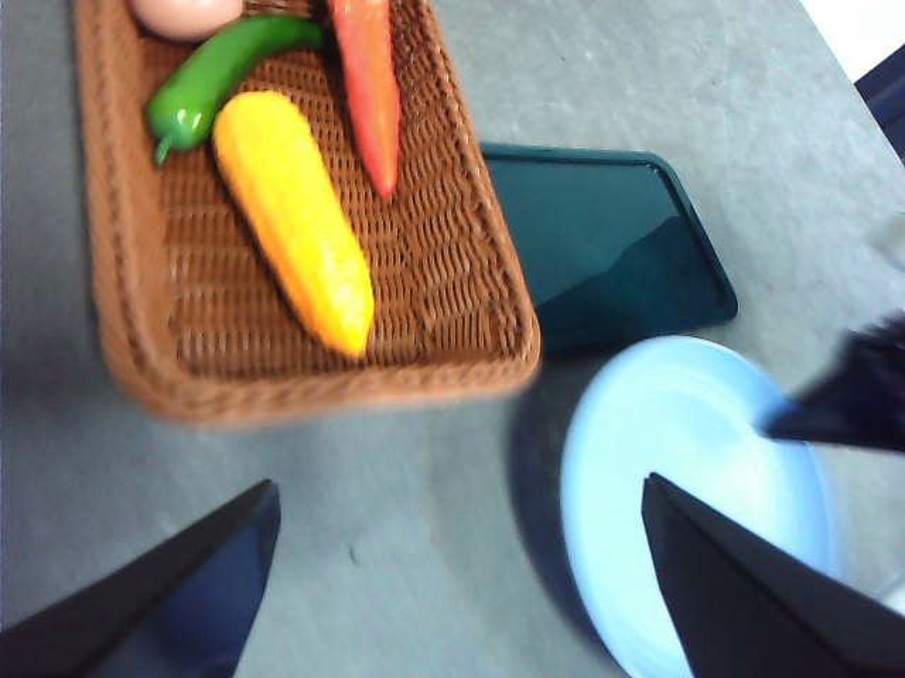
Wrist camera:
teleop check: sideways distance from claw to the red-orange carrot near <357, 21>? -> 0.062 m to the left
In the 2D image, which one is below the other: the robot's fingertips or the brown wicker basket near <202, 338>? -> the robot's fingertips
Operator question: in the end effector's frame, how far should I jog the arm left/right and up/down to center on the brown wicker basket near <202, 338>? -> 0.121 m to the left, 0.032 m down
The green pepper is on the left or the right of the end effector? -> left
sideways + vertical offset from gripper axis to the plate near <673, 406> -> 0.140 m to the right, 0.122 m down
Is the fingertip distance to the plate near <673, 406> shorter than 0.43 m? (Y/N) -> Y
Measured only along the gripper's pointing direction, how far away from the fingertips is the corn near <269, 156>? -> 0.210 m
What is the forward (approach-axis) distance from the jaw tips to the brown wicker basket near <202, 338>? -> 0.174 m
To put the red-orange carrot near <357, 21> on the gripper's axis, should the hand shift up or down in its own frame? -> up
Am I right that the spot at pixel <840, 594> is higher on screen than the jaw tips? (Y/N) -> N
